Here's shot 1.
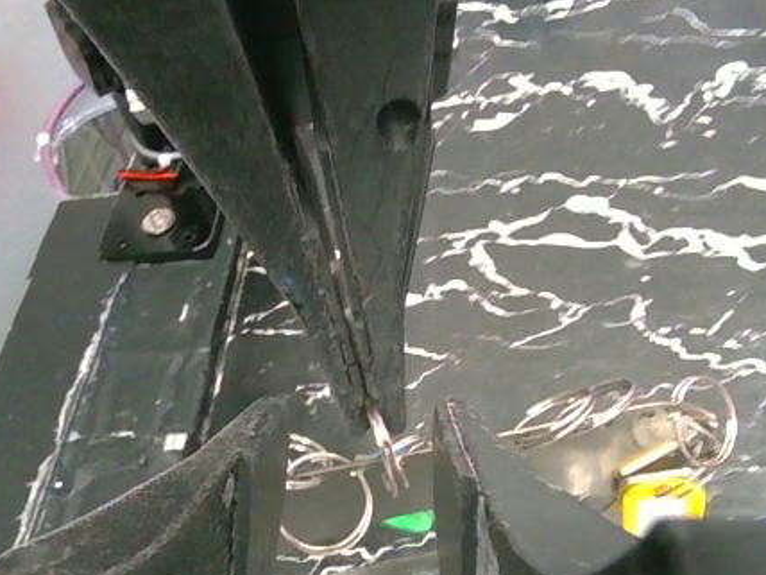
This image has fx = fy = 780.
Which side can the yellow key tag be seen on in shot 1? right
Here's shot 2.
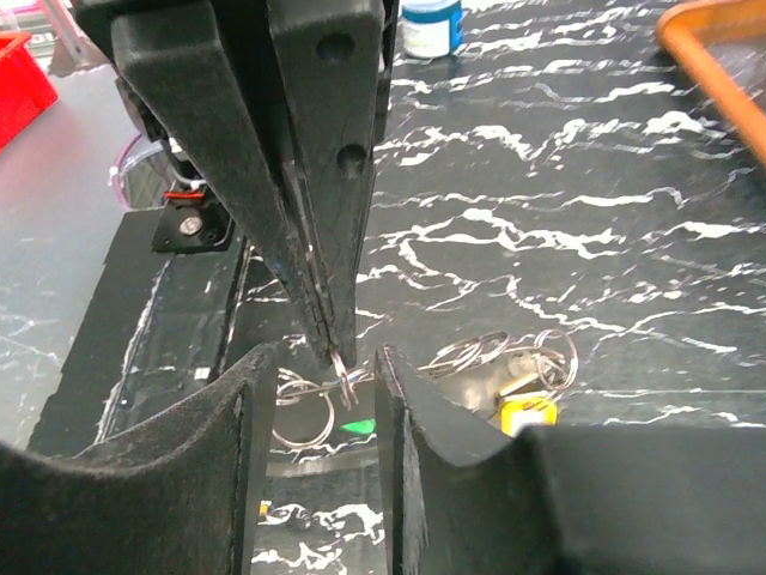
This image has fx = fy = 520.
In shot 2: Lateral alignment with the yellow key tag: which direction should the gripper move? right
